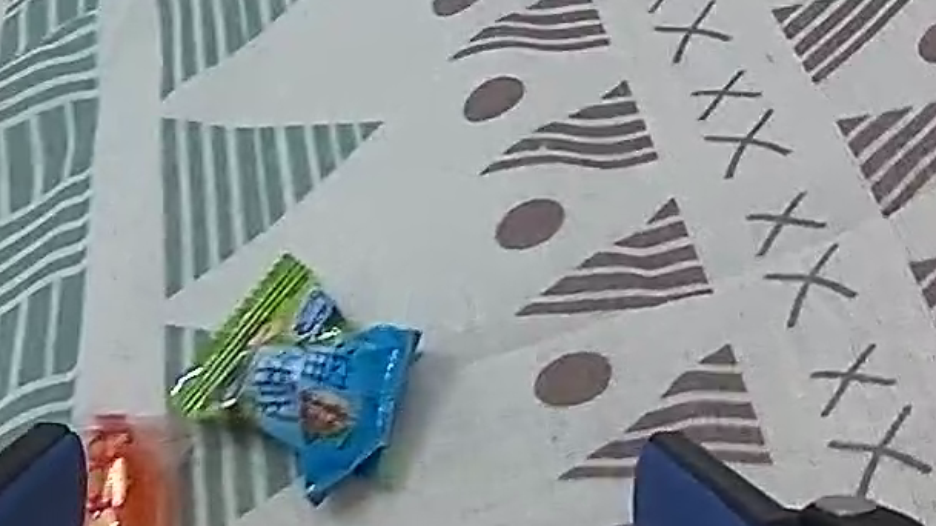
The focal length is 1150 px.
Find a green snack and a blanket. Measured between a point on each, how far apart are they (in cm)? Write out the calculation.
Green snack: pixel (285, 305), depth ≈ 29.0 cm
Blanket: pixel (830, 13), depth ≈ 29.6 cm
Gap in the image plane ≈ 16.8 cm
Depth gap = 29.6 - 29.0 = 0.6 cm
Straight-line distance = √(gap in the image plane² + depth gap²) = √(16.8² + 0.6²) = 16.8 cm
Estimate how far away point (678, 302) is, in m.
0.265
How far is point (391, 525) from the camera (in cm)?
25.8
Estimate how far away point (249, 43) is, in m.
0.389
